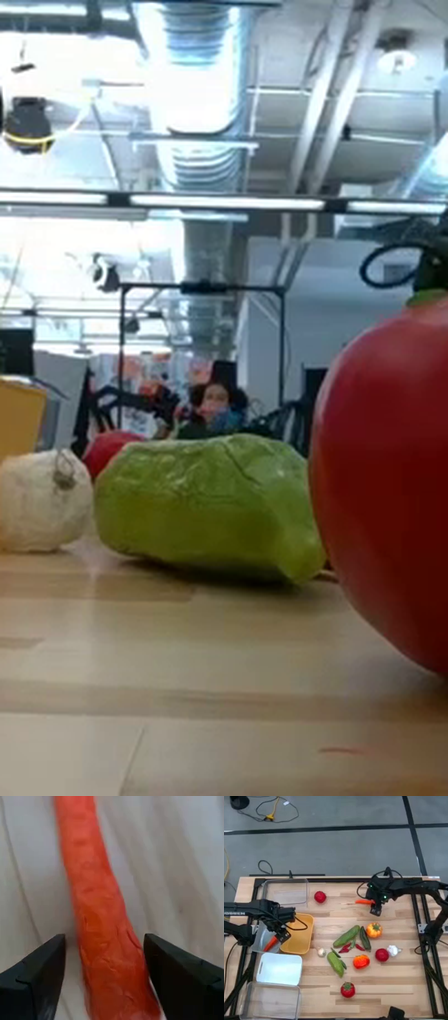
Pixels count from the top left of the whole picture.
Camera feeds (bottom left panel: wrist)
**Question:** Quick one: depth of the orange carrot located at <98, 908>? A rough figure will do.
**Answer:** About 9cm

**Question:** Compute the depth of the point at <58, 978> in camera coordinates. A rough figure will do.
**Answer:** About 9cm

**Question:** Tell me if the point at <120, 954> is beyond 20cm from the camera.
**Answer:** No

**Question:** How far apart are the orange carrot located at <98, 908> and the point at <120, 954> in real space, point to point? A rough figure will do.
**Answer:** About 2cm

